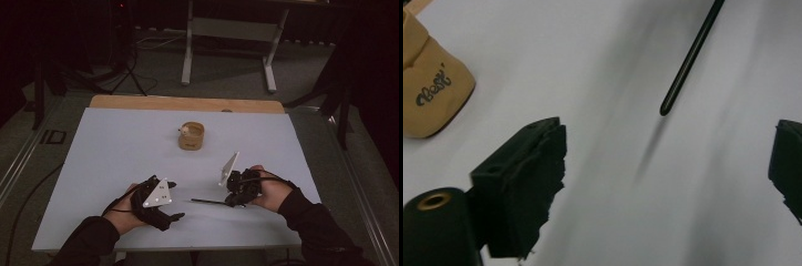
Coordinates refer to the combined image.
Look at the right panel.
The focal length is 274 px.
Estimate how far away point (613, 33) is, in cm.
26.5
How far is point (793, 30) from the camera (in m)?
0.223
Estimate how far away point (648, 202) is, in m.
0.170
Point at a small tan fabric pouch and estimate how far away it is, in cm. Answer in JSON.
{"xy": [415, 75], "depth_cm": 20.8}
